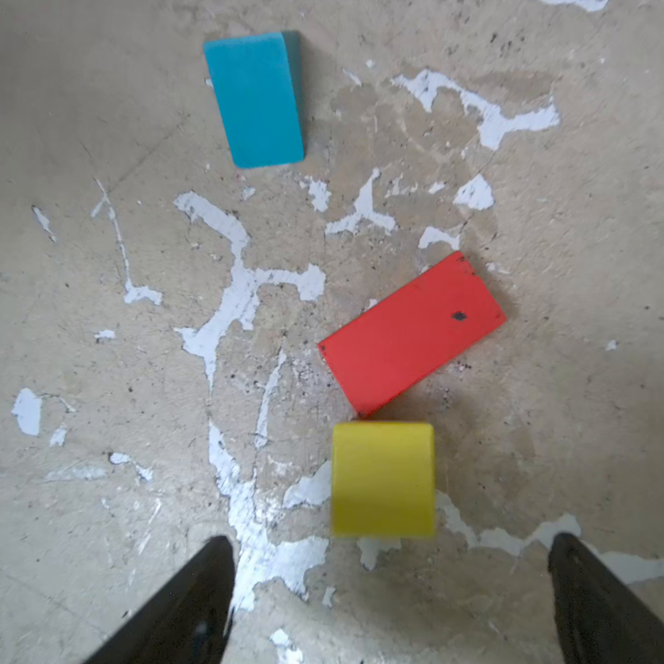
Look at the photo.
If you traced a finger across the picture starting from its right side, would it hit the teal block at (257, 99) after the red block at (412, 333)?
Yes

Which side of the teal block at (257, 99), left or right, should a spoon go if it must sit between the teal block at (257, 99) and the red block at (412, 333) in the picture?
Right

Ranking the objects by how close they appear to the image's bottom edge, closest first, does the red block at (412, 333) rank above the teal block at (257, 99)?
Yes

